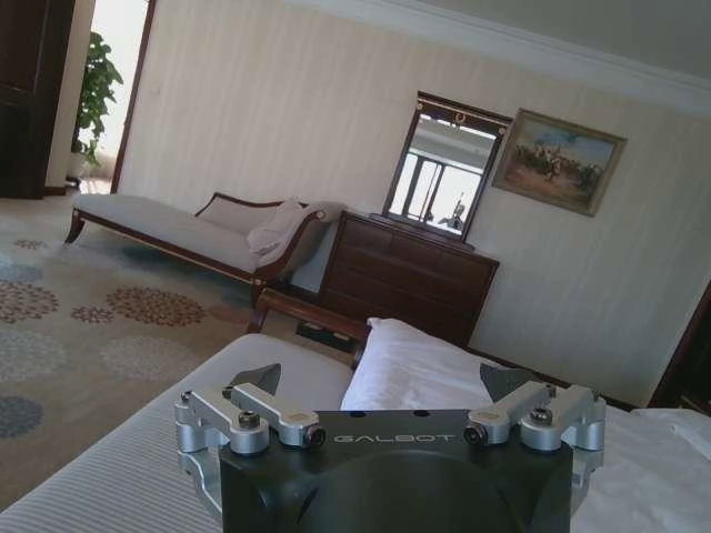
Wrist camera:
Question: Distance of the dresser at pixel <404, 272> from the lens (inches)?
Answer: The depth is 123.6 inches.

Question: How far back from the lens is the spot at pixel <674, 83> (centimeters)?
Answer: 310.4 centimeters from the camera.

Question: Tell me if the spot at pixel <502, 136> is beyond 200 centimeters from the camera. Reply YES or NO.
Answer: YES

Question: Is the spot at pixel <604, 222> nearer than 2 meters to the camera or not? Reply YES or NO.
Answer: NO

